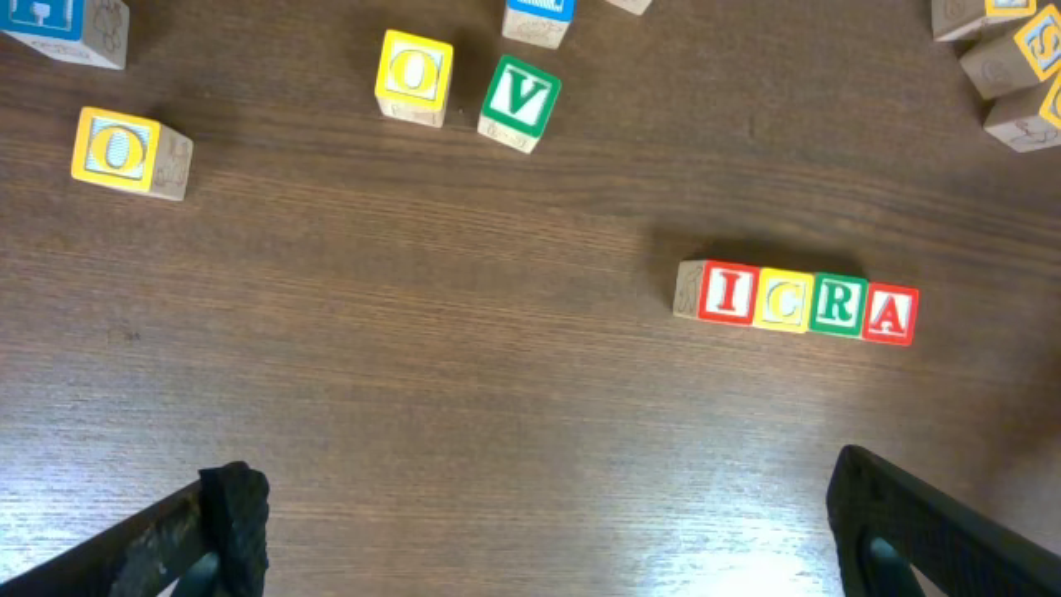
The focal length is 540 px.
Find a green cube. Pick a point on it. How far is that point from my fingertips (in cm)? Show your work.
Where the fingertips would meet: pixel (525, 490), depth ≈ 9.5 cm
Green cube: pixel (838, 312), depth ≈ 27.4 cm
Ahead = object depth - fingertip depth = 27.4 - 9.5 = 17.9 cm
Right of the fingertips ≈ 15.8 cm
Down from the fingertips ≈ -2.7 cm
Total distance = √(ahead² + right² + down²) = √(17.9² + 15.8² + (-2.7)²) = 24.0 cm
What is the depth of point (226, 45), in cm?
25.4
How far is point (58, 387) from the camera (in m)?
0.249
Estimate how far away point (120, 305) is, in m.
0.252
